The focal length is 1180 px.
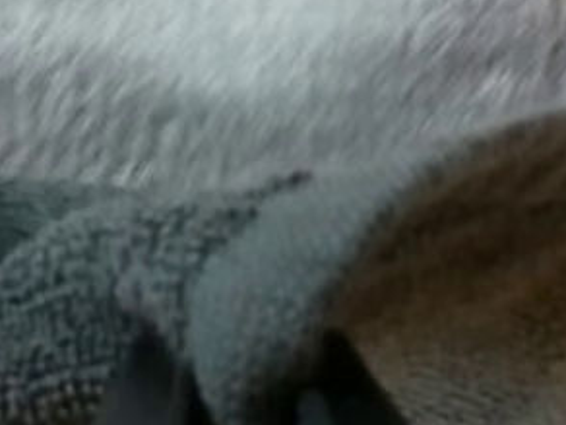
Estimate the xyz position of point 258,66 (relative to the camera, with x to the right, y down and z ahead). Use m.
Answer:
(-0.006, -0.035, 0.285)

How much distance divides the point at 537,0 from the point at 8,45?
138mm

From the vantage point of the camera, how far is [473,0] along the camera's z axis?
26.4 cm

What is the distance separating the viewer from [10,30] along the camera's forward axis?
0.310m

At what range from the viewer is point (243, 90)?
287 millimetres

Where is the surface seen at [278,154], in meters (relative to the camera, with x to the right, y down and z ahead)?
(-0.001, -0.014, 0.286)

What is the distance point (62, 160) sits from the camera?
0.310 m

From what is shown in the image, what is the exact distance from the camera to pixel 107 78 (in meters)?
0.301

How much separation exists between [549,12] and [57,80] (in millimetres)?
126

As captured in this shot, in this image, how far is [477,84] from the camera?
26.6 cm

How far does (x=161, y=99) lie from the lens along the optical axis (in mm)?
296

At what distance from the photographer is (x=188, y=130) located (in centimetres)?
29.4

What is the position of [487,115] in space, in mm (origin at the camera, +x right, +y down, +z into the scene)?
(45, -22, 266)

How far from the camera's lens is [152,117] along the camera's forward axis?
0.298 metres
